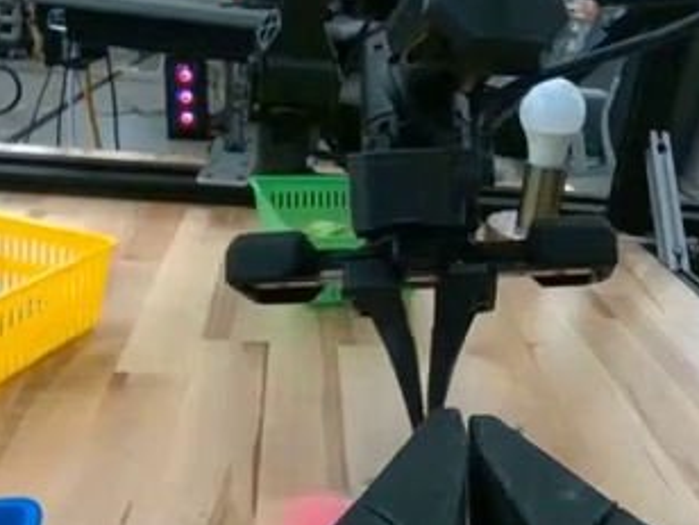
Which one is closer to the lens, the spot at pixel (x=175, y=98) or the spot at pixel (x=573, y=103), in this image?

The spot at pixel (x=573, y=103).

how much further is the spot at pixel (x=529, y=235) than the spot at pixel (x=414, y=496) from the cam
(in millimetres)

275 mm.

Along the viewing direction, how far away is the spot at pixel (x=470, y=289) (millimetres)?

341 mm.

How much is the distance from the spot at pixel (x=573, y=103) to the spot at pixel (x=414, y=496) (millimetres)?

647 mm.

